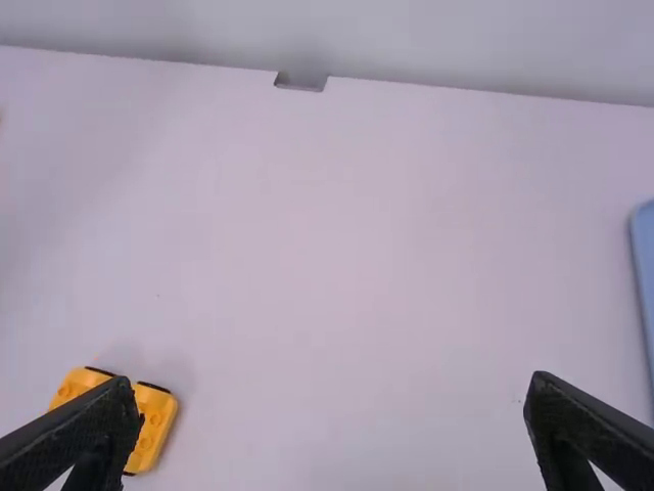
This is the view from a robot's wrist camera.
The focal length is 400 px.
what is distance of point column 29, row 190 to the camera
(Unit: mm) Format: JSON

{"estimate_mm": 436}

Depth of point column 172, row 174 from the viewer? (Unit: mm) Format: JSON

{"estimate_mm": 435}

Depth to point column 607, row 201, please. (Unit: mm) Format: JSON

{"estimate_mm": 383}

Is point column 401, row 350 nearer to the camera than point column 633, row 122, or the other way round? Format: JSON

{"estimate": "point column 401, row 350"}

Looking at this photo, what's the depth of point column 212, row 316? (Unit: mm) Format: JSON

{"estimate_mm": 348}

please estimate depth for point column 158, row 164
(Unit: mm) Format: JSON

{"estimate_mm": 443}

